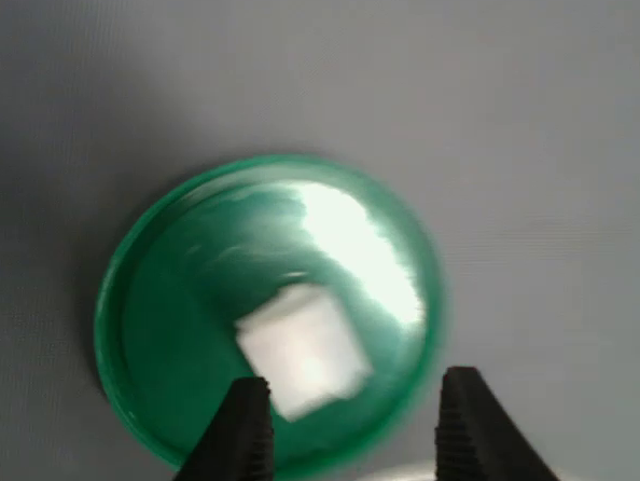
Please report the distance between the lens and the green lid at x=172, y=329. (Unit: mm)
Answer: 172 millimetres
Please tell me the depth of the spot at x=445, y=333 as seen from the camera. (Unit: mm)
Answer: 186 millimetres
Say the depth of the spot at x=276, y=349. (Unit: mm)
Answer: 177 millimetres
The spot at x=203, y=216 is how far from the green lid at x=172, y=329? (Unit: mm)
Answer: 31 millimetres
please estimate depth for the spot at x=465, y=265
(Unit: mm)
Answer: 182 millimetres
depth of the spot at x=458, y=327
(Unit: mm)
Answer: 187 millimetres
